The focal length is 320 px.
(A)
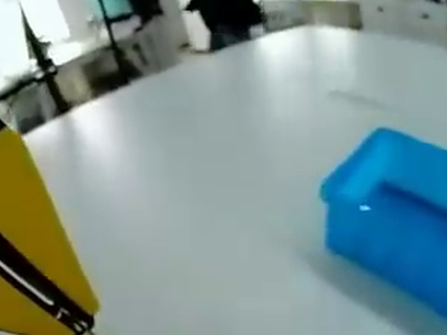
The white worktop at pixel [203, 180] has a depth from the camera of thirteen inches.
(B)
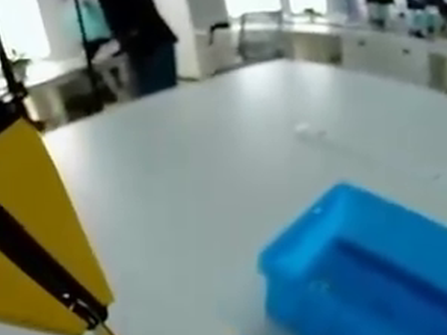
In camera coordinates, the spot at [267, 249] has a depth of eight inches.
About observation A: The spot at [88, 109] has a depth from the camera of twenty-six inches.
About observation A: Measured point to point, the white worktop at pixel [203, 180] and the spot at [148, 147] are five inches apart.
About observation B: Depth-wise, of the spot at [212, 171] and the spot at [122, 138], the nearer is the spot at [212, 171].
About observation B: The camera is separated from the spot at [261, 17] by one hundred five inches.
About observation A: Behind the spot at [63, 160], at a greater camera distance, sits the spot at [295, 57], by ten inches.
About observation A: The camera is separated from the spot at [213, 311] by eight inches.
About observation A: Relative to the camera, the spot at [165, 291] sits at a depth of nine inches.
